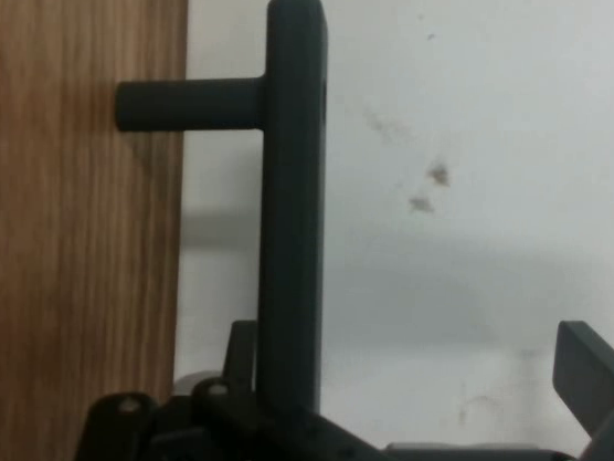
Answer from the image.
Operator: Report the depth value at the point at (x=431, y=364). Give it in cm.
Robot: 22.7 centimetres.
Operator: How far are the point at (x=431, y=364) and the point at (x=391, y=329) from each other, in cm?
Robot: 1.7 centimetres.
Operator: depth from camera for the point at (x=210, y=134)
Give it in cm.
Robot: 24.6 centimetres.
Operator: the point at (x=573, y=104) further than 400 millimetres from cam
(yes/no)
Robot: No.
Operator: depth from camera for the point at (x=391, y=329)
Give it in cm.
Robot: 23.0 centimetres.
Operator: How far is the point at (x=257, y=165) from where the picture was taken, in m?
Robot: 0.242 metres.
